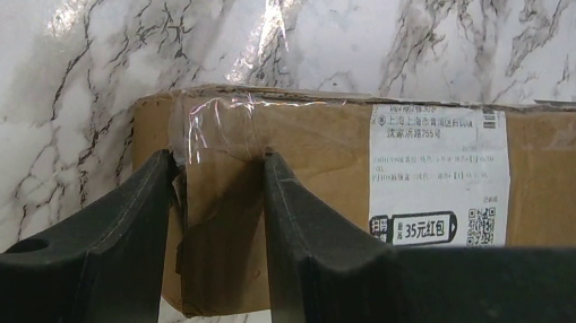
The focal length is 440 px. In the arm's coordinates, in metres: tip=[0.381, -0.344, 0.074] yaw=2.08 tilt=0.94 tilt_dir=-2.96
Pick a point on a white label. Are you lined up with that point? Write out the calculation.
White label: pixel (439, 158)
Where the gripper would land if lowered straight down: (216, 162)
Gap right in the image: about 0.093 m
Gap up in the image: about -0.002 m
Image right, in the arm's axes = (cos(yaw), sin(yaw)) = (cos(2.08), sin(2.08)) = (-0.487, 0.873)
Image up, in the arm's axes = (-sin(yaw), cos(yaw)) = (-0.873, -0.487)
Move = gap right * image right + gap up * image up = 0.093 * (-0.487, 0.873) + (-0.002) * (-0.873, -0.487) = (-0.044, 0.082) m
New position = tip + move = (0.381, -0.344) + (-0.044, 0.082) = (0.337, -0.262) m
Length of the move = sqrt((-0.044)^2 + 0.082^2) = 0.093 m
Lined up (within 0.02 m)? 0.093 >= 0.02, so no
